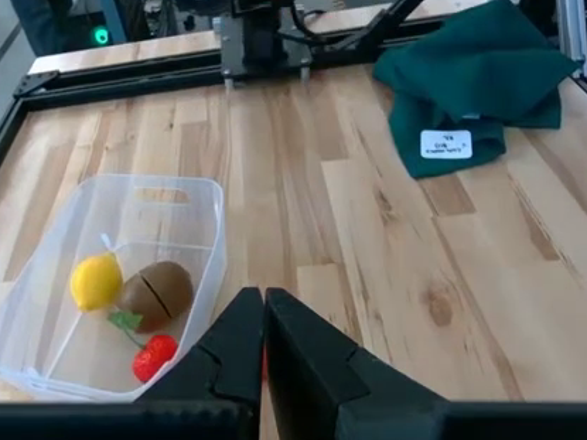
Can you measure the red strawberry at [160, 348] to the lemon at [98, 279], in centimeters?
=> 9 centimetres
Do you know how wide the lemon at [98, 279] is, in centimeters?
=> 5 centimetres
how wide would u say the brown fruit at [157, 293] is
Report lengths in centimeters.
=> 6 centimetres
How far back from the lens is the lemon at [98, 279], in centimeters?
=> 42 centimetres
